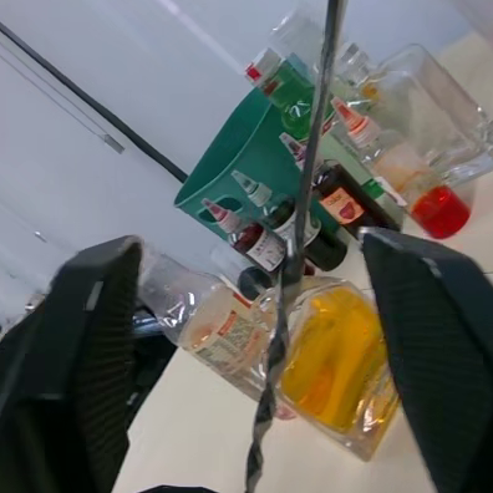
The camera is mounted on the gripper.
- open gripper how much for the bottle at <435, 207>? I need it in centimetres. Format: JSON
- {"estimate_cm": 3.3}
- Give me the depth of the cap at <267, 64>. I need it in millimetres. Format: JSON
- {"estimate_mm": 512}
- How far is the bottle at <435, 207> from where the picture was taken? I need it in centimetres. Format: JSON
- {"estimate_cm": 40.4}
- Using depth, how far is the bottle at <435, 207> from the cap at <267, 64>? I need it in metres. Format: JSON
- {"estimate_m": 0.224}
